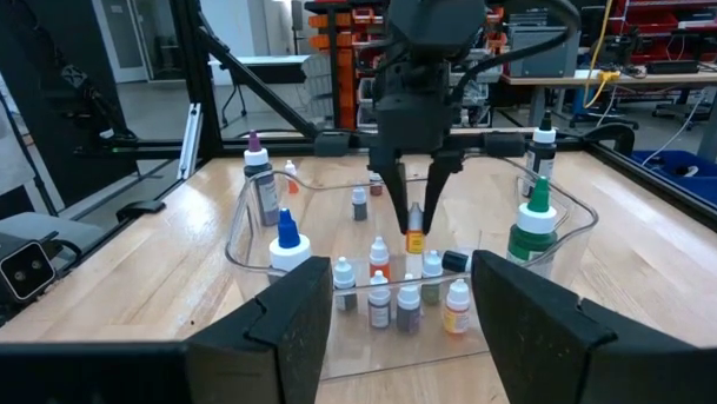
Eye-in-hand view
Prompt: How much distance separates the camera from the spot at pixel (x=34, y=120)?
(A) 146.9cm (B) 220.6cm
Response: B

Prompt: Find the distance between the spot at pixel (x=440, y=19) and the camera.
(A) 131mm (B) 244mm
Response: B

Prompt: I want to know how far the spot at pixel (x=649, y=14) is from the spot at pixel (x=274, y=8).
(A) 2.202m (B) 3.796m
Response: B

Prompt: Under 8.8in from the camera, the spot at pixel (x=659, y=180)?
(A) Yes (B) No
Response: B

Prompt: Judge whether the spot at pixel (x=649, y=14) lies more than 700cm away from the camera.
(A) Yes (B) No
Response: B

